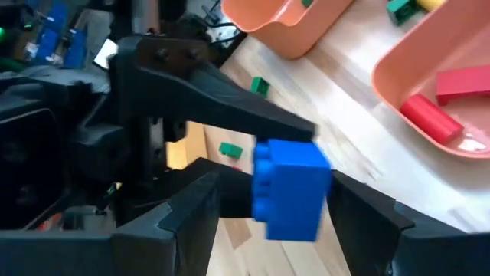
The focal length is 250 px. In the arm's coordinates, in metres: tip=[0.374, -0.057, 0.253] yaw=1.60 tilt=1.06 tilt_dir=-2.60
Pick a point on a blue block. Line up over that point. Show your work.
Blue block: at (295, 188)
Spot straight below the gripper: (406, 238)
Error right in the picture: about 0.019 m (measured parallel to the ground, though from here the point appears left of the landing spot)
Error up in the picture: about -0.010 m (measured parallel to the ground, though from here the point appears above the landing spot)
Picture right, in the arm's axes = (cos(yaw), sin(yaw)) = (cos(1.60), sin(1.60)) = (-0.029, 1.000)
Picture up, in the arm's axes = (-sin(yaw), cos(yaw)) = (-1.000, -0.029)
Move = error right * picture right + error up * picture up = 0.019 * (-0.029, 1.000) + (-0.010) * (-1.000, -0.029) = (0.009, 0.019) m
Goal = tip + move = (0.374, -0.057) + (0.009, 0.019) = (0.383, -0.038) m
Distance to move = sqrt(0.009^2 + 0.019^2) = 0.021 m
Lined up before moving (within 0.02 m)? 0.021 >= 0.02, so no
